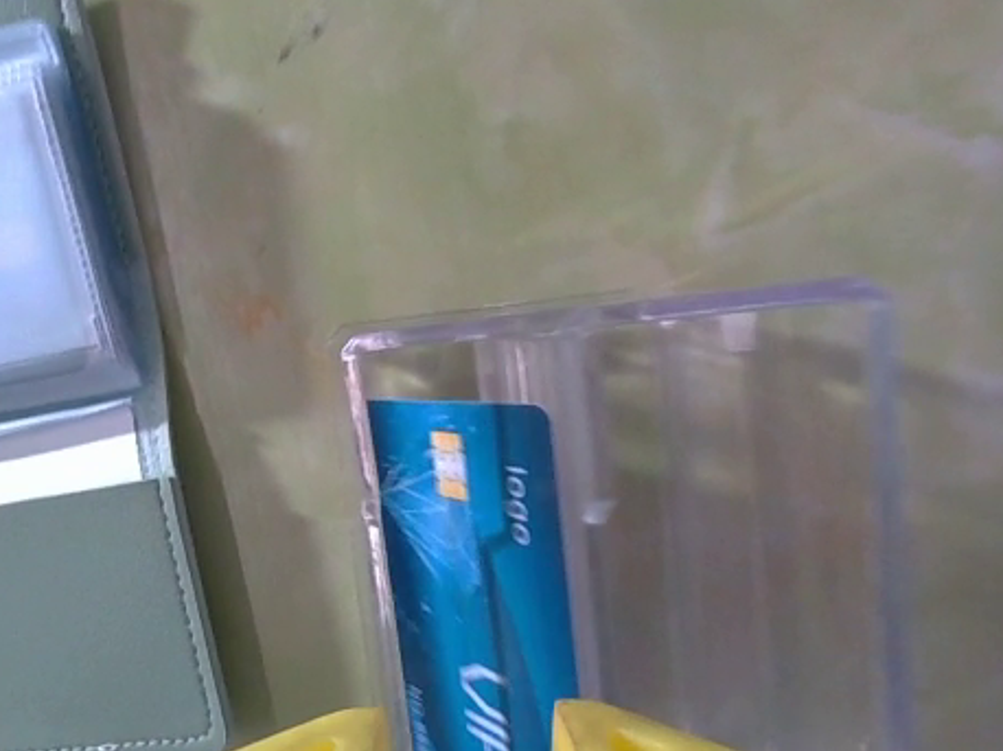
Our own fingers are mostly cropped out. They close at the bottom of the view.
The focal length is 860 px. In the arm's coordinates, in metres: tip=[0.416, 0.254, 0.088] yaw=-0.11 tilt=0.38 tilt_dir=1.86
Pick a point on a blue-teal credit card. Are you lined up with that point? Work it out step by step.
Blue-teal credit card: at (465, 469)
Going straight down, the gripper lands at: (505, 635)
Offset right in the image ≈ -0.006 m
Offset up in the image ≈ 0.024 m
Image right, in the arm's axes = (cos(yaw), sin(yaw)) = (cos(-0.11), sin(-0.11)) = (0.994, -0.110)
Image up, in the arm's axes = (-sin(yaw), cos(yaw)) = (0.110, 0.994)
Move = offset right × image right + offset up × image up = -0.006 × (0.994, -0.110) + 0.024 × (0.110, 0.994) = (-0.003, 0.025) m
Goal = tip + move = (0.416, 0.254) + (-0.003, 0.025) = (0.413, 0.279) m
Length of the move = √((-0.003)² + 0.025²) = 0.025 m
Lined up (within 0.02 m)? 0.025 ≥ 0.02, so no
